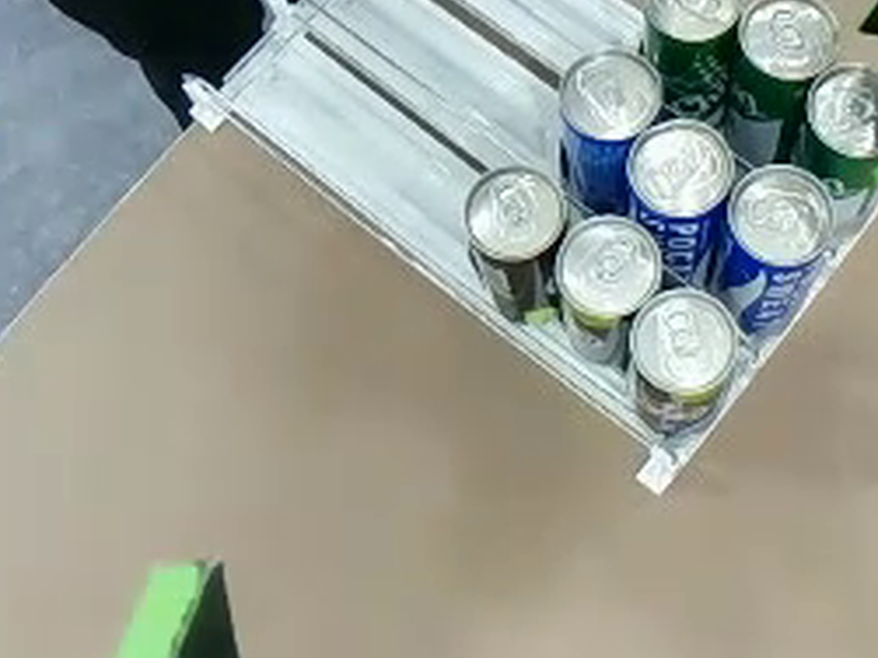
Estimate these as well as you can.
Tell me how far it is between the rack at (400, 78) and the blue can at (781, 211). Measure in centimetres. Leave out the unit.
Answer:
29.1
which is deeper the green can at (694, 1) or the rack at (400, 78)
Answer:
rack
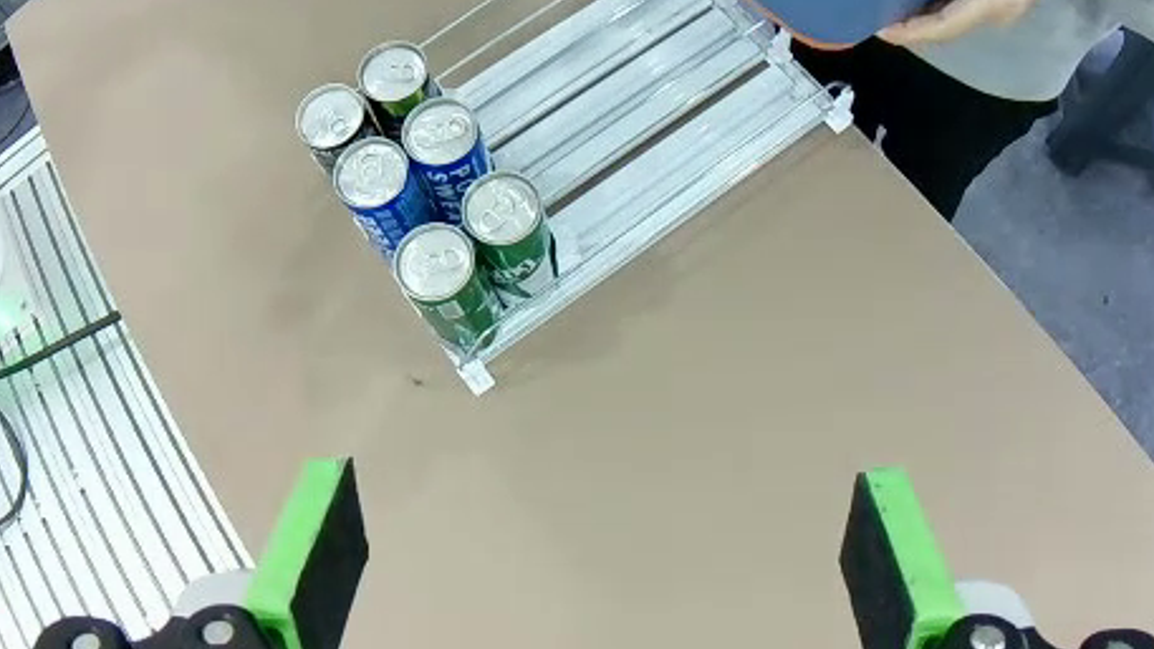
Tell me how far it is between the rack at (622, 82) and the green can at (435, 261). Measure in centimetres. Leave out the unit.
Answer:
27.4
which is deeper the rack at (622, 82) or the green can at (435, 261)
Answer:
rack
